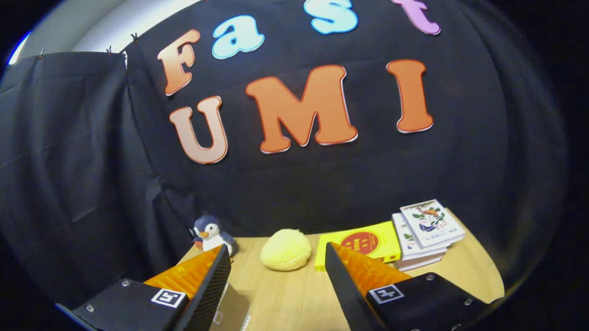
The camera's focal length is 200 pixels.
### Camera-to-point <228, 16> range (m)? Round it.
0.62 m

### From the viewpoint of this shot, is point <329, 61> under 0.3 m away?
No

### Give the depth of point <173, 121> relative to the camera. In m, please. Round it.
0.83 m

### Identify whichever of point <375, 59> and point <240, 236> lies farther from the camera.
Point <240, 236>

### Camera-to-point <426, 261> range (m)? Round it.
0.44 m

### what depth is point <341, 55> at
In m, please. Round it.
0.62 m

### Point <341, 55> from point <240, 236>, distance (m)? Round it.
1.07 m

